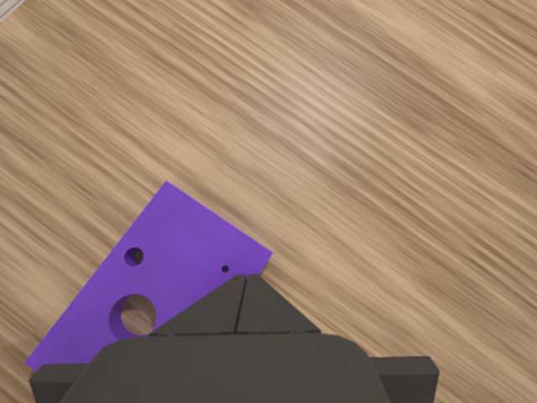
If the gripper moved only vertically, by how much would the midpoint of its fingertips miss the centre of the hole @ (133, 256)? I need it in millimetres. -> about 77 millimetres
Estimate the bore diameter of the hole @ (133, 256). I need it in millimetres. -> about 13 millimetres
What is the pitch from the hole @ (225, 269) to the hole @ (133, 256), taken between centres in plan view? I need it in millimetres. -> about 61 millimetres
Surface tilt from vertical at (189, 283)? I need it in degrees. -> about 90°
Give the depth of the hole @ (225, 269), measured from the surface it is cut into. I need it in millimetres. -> about 7 millimetres
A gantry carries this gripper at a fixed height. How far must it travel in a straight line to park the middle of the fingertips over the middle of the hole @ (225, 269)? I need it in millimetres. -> about 16 millimetres
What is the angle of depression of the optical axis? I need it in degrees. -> about 79°
